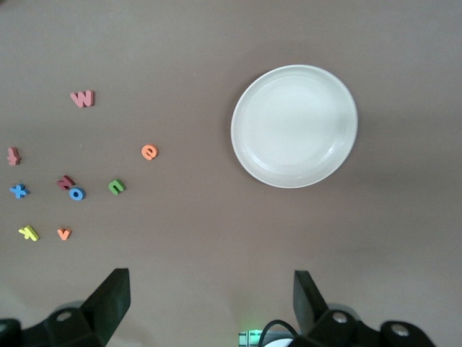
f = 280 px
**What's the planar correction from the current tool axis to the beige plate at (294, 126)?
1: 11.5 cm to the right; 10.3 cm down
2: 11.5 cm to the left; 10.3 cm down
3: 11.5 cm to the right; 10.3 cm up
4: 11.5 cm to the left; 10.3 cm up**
3

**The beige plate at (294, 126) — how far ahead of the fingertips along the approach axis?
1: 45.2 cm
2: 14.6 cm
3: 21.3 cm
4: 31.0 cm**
4

